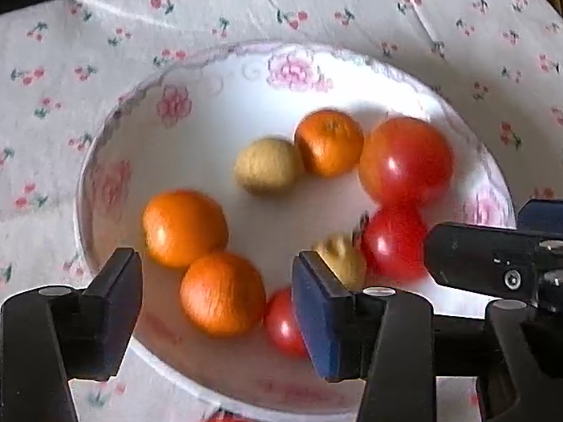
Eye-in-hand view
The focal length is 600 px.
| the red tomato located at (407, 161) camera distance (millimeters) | 241 |
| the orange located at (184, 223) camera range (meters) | 0.224 |
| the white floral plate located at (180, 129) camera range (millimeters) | 281 |
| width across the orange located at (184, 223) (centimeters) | 3.2 |
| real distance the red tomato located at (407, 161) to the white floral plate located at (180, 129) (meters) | 0.105 |
